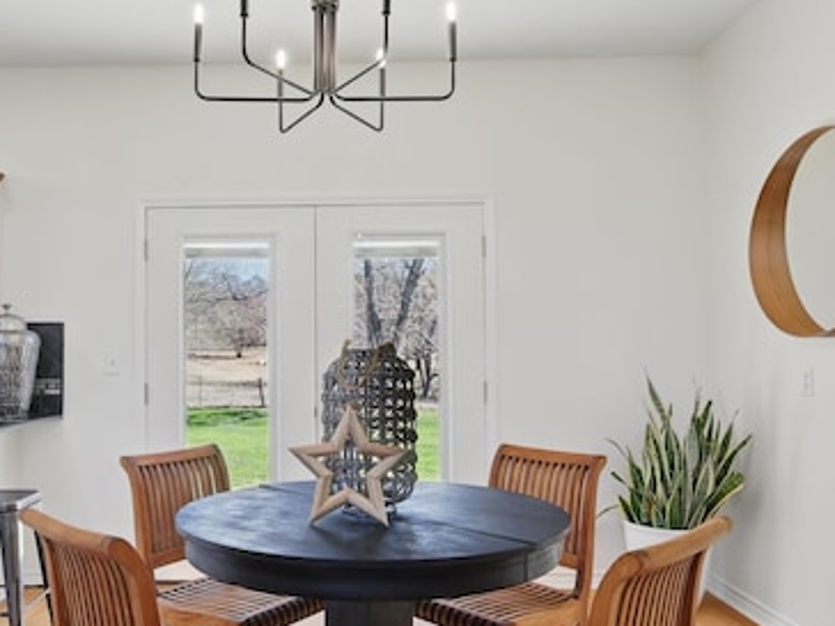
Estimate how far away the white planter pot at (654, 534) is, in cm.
336.3
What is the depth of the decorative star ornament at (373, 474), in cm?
188.9
